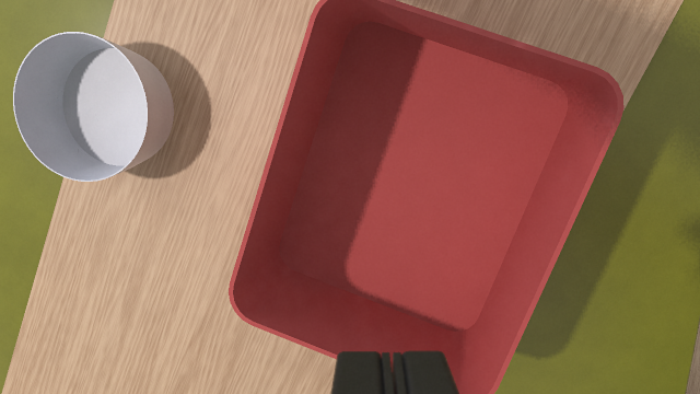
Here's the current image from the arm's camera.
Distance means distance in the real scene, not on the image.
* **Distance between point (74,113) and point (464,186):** 32.9cm
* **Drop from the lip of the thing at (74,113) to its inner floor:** 4.5cm
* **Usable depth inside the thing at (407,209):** 10.3cm
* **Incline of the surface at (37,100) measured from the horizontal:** 82 degrees
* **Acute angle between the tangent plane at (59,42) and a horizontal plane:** 83 degrees
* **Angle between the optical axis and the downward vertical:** 14 degrees
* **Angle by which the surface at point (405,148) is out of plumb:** 90 degrees
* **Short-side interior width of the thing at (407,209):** 17.4cm
